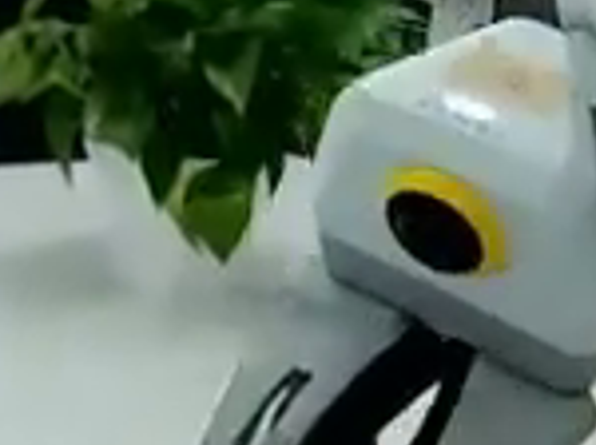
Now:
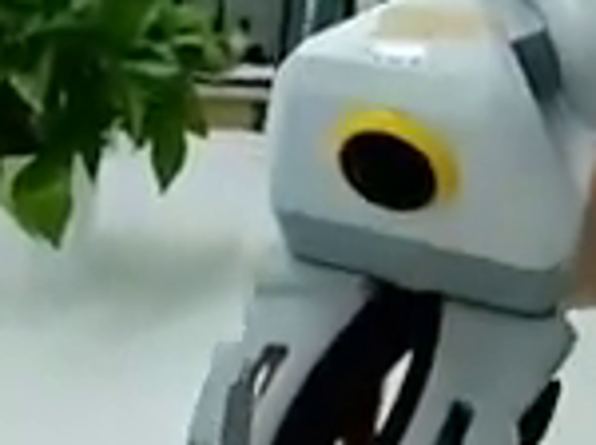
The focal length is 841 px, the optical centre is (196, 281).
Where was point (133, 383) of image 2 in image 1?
hidden
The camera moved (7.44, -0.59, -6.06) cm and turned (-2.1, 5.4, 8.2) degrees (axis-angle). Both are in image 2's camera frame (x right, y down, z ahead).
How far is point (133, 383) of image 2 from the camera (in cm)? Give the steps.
Same point in image 1: hidden, so can't triangulate
Depth ≈ 58.7 cm
